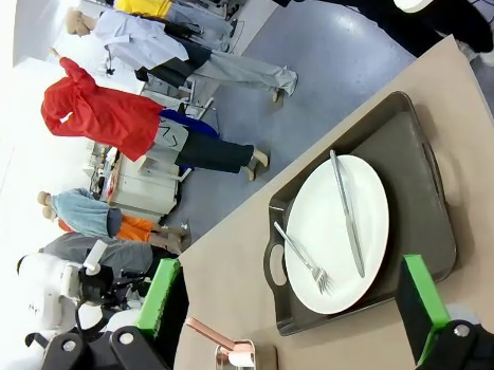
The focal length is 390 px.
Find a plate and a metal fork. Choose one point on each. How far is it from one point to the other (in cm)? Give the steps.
Plate: at (315, 225), depth ≈ 66.4 cm
Metal fork: at (317, 273), depth ≈ 62.3 cm
Gap across the image ≈ 7.5 cm
Depth gap = 66.4 - 62.3 = 4.1 cm
Distance = sqrt(gap across the image^2 + depth gap^2) = sqrt(7.5^2 + 4.1^2) = 8.5 cm
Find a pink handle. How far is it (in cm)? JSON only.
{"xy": [205, 331], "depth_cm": 70.7}
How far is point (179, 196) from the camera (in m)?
4.619
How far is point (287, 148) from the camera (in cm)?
254.6
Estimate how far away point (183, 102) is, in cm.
437.2
